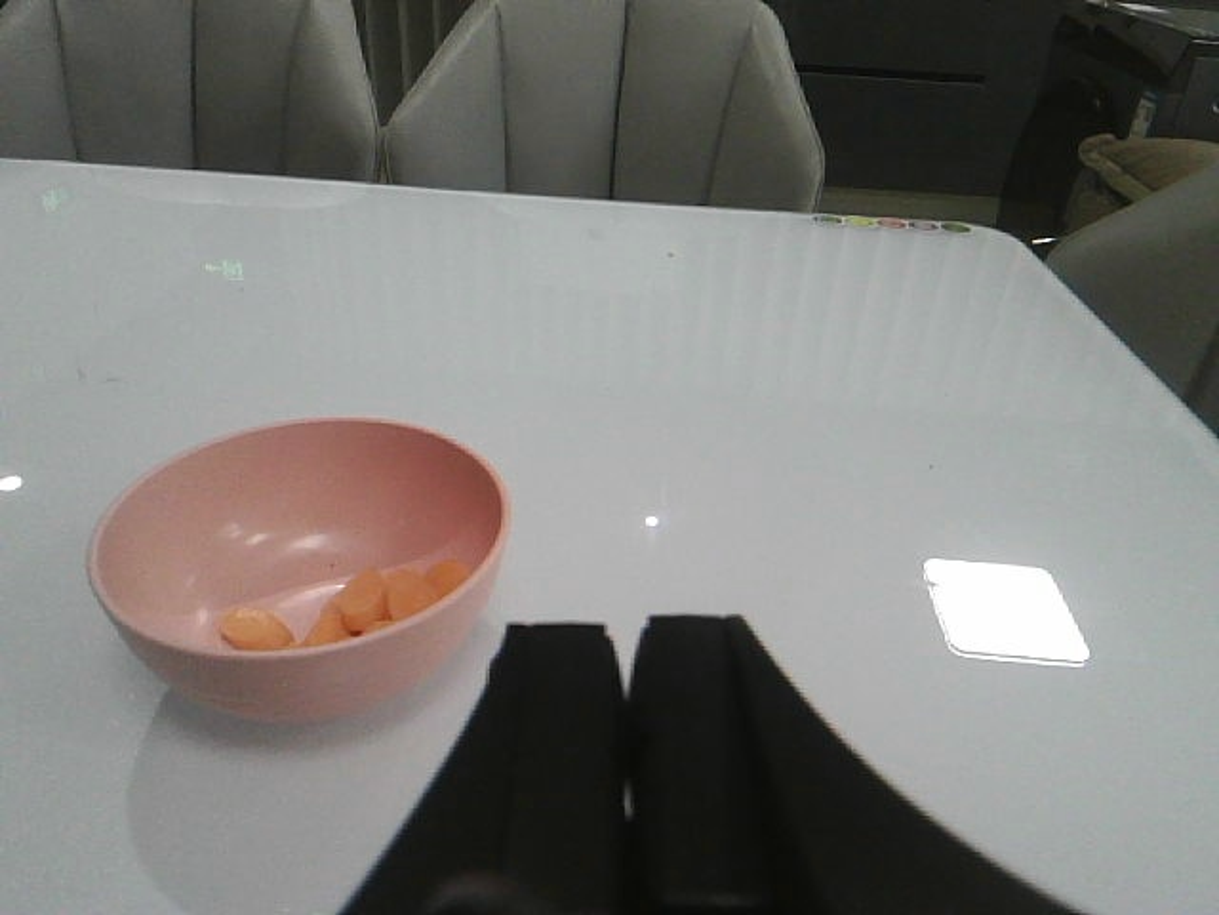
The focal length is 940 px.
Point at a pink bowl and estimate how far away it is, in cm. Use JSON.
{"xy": [269, 515], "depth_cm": 37.0}
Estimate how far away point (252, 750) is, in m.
0.31
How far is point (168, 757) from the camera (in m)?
0.31
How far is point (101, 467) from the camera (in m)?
0.45
